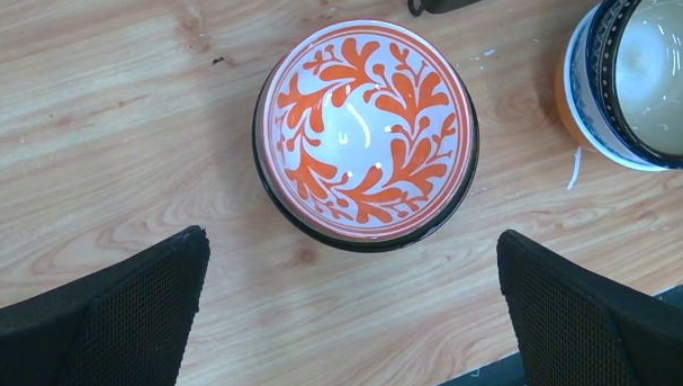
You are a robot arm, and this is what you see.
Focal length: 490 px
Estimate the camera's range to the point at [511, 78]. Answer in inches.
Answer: ~13.8 in
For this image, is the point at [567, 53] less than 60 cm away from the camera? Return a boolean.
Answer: true
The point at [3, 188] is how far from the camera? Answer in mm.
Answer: ~313 mm
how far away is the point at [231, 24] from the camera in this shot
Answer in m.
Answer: ~0.330 m
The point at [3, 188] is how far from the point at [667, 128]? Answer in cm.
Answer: ~42.5 cm
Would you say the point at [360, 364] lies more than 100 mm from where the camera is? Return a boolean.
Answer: true
